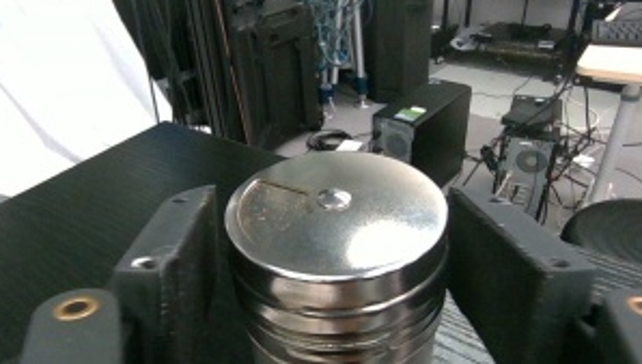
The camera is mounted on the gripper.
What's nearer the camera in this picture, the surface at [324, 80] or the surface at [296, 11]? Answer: the surface at [296, 11]
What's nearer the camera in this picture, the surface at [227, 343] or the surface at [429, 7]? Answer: the surface at [227, 343]
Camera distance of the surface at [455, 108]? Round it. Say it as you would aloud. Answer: one hundred seventy-one centimetres
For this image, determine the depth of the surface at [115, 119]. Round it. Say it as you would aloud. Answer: one hundred seventy-eight centimetres
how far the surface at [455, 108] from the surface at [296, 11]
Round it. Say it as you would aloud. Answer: seventy-seven centimetres
